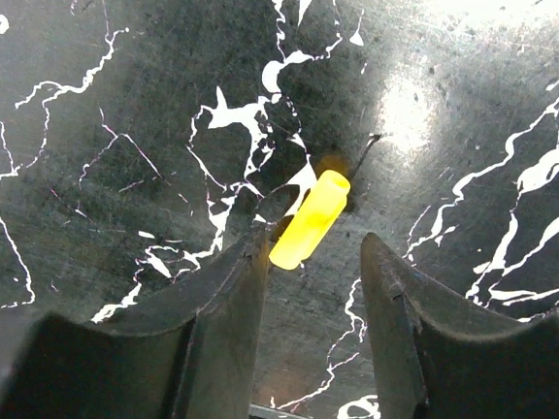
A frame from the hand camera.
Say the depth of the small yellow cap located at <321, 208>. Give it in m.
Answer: 0.150 metres
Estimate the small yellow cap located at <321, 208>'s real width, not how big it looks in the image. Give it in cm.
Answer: 1.3 centimetres
